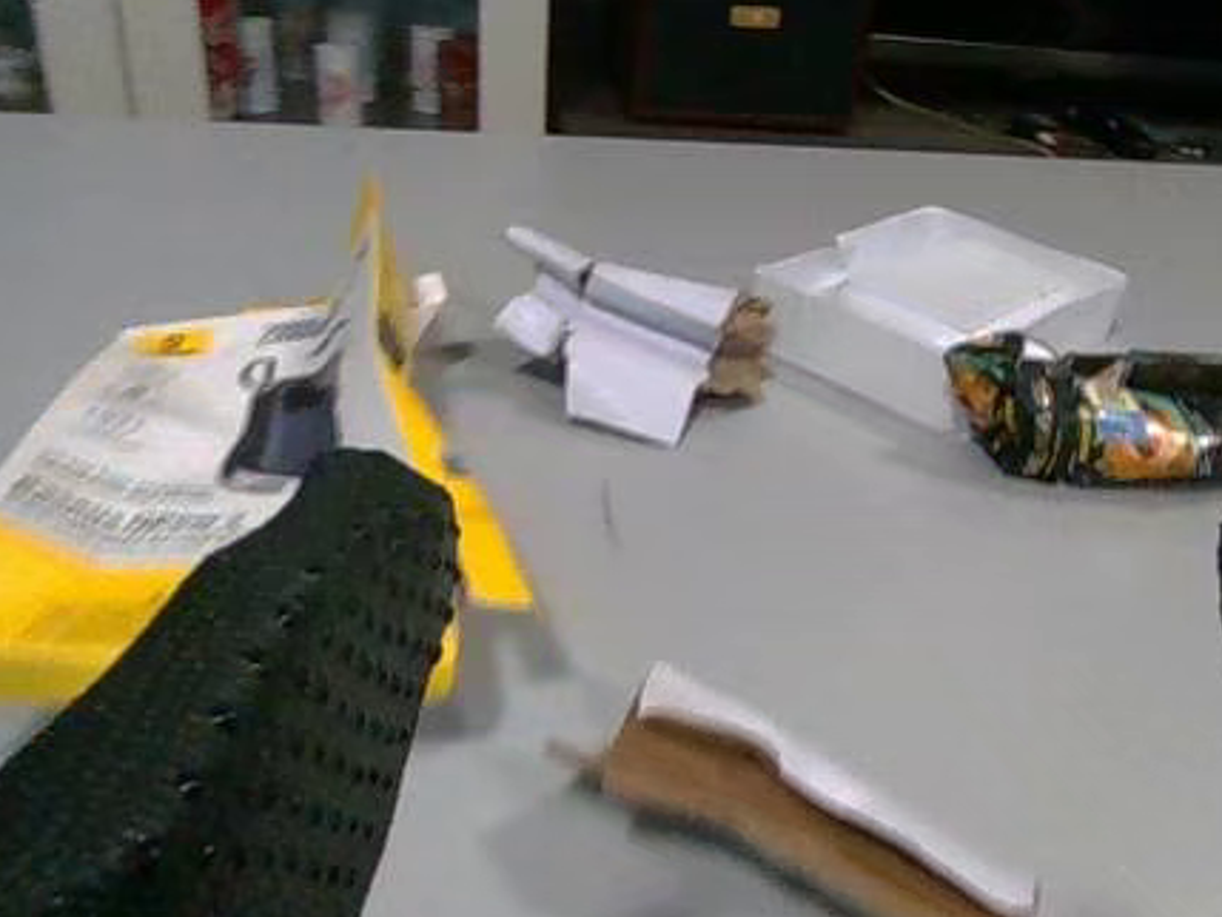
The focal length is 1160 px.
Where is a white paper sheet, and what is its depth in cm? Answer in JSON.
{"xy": [676, 696], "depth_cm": 25.1}
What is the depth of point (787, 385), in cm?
43.1
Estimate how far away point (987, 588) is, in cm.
33.0
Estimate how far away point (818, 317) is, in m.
0.433
